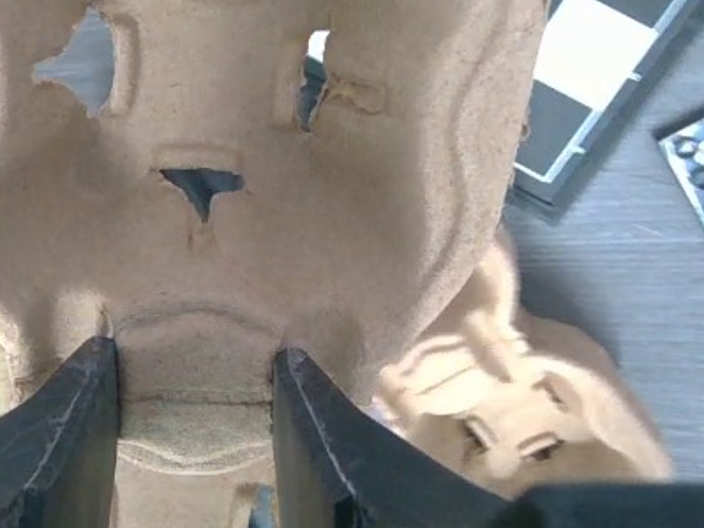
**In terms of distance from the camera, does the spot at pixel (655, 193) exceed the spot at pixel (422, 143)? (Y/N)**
Y.

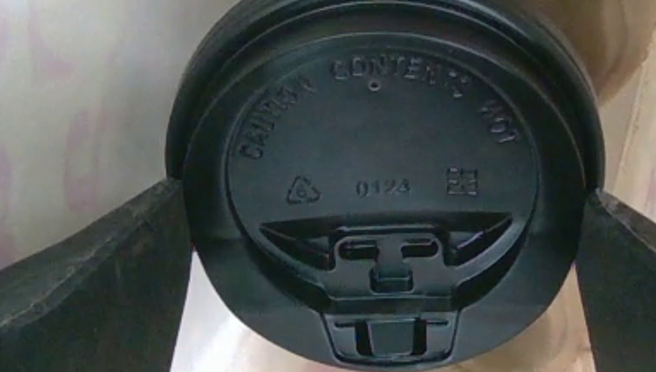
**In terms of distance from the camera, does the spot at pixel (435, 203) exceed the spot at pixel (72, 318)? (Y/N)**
Y.

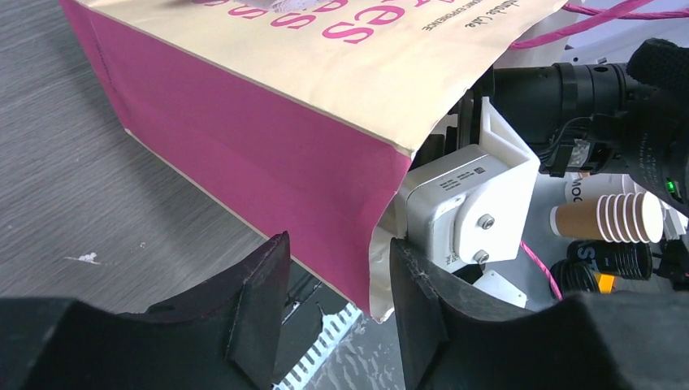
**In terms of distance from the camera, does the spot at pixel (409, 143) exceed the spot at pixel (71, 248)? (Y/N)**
N.

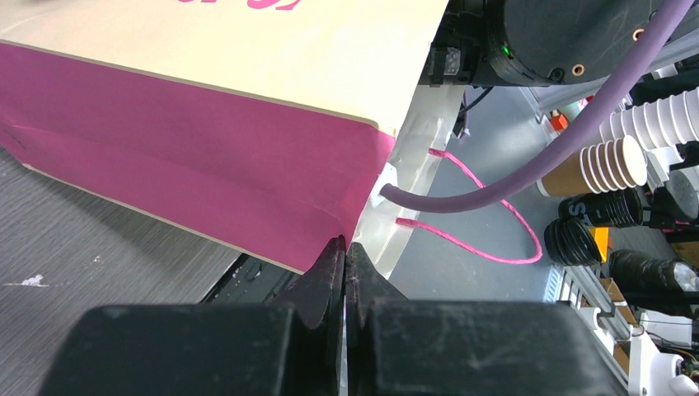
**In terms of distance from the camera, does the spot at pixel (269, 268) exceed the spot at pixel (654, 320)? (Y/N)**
N.

